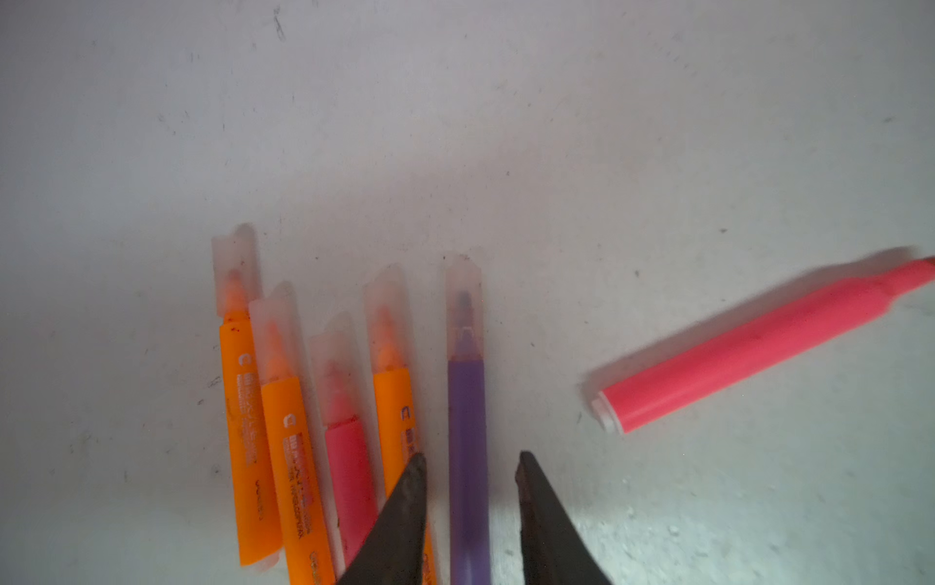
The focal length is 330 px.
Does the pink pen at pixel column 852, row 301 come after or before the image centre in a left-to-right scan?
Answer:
after
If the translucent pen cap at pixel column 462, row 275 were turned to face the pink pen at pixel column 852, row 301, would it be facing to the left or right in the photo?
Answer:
right
